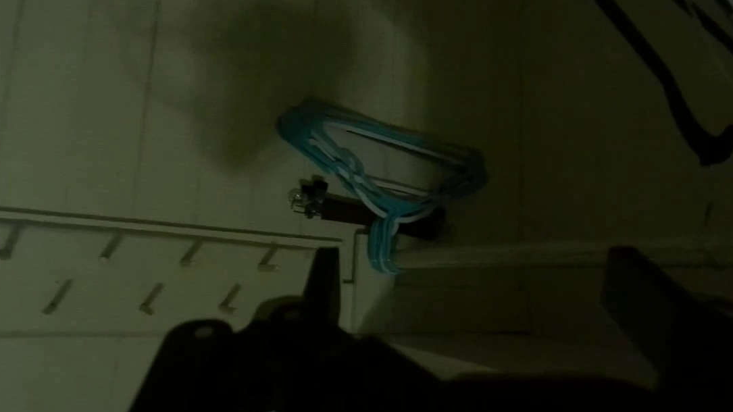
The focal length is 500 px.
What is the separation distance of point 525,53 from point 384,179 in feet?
1.68

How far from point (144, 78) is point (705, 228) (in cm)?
85.9

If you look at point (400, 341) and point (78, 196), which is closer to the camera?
point (78, 196)

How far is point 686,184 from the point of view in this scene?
76.1cm

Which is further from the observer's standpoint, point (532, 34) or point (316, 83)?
point (532, 34)

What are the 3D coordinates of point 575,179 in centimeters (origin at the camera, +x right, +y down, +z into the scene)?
(40.3, -5.1, 94.1)

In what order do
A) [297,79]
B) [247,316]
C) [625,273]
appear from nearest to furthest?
[625,273]
[247,316]
[297,79]

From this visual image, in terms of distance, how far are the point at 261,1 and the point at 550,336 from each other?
2.646 ft

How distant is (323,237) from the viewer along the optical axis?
815mm

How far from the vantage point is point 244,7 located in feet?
2.64

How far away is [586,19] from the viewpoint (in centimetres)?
95.4

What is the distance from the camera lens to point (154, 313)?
0.69m

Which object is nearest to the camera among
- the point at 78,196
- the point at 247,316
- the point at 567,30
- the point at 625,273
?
the point at 625,273

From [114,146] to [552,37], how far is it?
0.85 meters

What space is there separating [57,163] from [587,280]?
2.840ft

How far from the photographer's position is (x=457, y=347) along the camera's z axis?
70.7 centimetres

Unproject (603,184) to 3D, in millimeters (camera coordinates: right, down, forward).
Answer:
(431, -39, 888)

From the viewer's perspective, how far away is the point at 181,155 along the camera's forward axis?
2.405ft

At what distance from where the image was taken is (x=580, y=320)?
0.91 meters

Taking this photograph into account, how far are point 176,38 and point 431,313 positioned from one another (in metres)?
0.61

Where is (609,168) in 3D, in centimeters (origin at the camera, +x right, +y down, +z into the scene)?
(43.8, -6.8, 88.0)

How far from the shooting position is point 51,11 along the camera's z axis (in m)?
0.68
